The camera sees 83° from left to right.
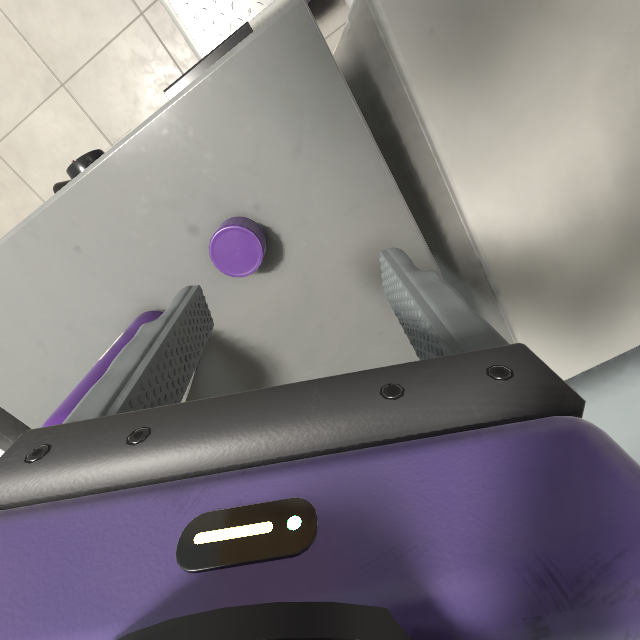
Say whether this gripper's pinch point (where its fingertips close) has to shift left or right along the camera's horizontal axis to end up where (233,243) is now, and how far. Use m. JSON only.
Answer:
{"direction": "left", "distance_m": 0.075}

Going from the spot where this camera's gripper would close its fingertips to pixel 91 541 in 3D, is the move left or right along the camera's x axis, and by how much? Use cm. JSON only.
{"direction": "left", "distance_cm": 1.9}

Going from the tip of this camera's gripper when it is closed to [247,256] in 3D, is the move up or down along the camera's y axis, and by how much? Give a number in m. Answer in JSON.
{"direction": "up", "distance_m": 0.051}

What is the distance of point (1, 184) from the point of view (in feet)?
3.71

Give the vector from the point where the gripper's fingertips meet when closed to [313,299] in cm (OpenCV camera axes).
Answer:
(0.5, -1.0, 26.1)

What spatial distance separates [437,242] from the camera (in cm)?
63.8

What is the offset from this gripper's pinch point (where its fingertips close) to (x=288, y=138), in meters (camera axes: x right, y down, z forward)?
(-0.018, -0.168, 0.178)

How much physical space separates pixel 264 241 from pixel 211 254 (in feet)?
0.19

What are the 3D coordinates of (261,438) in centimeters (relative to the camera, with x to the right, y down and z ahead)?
(-1.0, 2.1, 6.4)

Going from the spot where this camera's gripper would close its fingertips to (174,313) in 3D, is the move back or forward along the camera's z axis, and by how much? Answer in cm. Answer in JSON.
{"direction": "back", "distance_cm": 3.2}

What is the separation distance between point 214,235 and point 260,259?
51 millimetres

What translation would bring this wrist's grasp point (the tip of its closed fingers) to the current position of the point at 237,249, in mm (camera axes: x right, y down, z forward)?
(-72, -57, 187)

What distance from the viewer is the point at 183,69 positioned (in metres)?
1.02

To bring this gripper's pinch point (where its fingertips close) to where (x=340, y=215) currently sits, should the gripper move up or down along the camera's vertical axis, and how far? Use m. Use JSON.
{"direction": "up", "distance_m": 0.101}

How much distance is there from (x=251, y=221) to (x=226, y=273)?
0.06 metres

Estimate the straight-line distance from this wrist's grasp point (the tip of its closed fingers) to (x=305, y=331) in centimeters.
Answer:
28.3

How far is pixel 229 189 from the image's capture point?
15.02 inches

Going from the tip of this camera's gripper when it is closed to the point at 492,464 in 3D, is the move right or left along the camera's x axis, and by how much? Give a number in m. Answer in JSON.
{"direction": "right", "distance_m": 0.038}

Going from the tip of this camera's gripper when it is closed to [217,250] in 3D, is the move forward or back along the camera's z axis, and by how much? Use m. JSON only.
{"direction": "forward", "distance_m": 0.186}

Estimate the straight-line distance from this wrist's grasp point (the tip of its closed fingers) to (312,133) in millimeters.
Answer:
247
